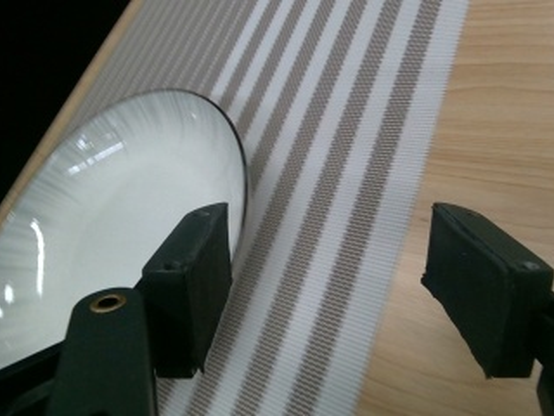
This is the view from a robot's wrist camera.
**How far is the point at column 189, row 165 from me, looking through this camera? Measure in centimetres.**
Approximately 22.9 centimetres

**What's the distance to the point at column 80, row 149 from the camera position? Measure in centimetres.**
Approximately 25.3 centimetres

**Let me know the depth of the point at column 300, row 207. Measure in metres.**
Approximately 0.187 metres

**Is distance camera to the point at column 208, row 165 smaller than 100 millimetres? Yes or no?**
No

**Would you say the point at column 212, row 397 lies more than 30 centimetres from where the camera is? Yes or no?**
No

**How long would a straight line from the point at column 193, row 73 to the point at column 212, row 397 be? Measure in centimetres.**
Approximately 21.4 centimetres

